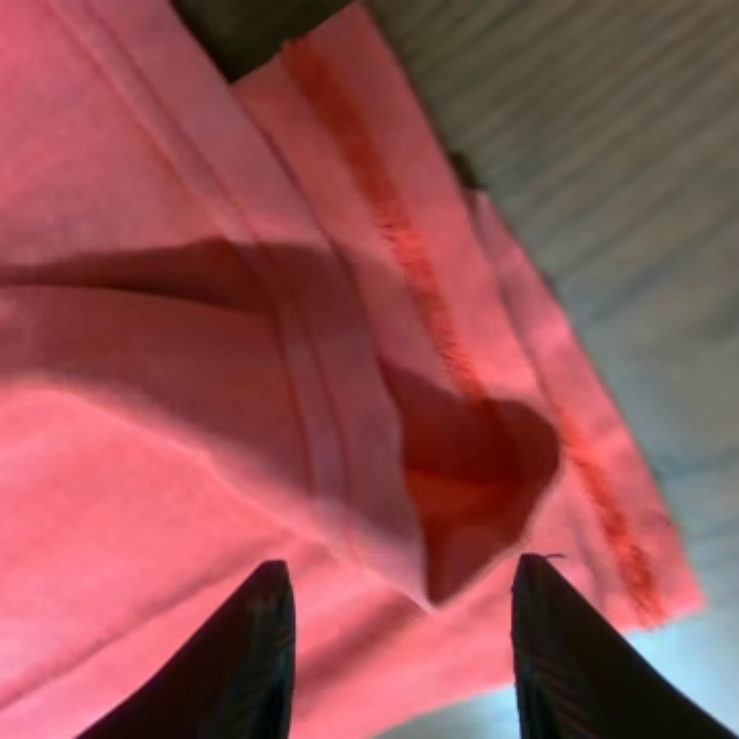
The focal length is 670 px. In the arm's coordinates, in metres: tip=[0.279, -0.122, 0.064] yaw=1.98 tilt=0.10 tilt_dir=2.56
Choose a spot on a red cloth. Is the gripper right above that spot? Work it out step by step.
Red cloth: at (165, 349)
Where the gripper would land: (374, 401)
Gap right in the picture ≈ -0.048 m
Gap up in the picture ≈ 0.015 m
Picture right, in the arm's axes = (cos(yaw), sin(yaw)) = (cos(1.98), sin(1.98)) = (-0.398, 0.917)
Picture up, in the arm's axes = (-sin(yaw), cos(yaw)) = (-0.917, -0.398)
Move = gap right * picture right + gap up * picture up = -0.048 * (-0.398, 0.917) + 0.015 * (-0.917, -0.398) = (0.005, -0.050) m
New position = tip + move = (0.279, -0.122) + (0.005, -0.050) = (0.284, -0.172) m
Length of the move = sqrt(0.005^2 + (-0.050)^2) = 0.050 m
Lined up (within 0.02 m)? 0.050 >= 0.02, so no
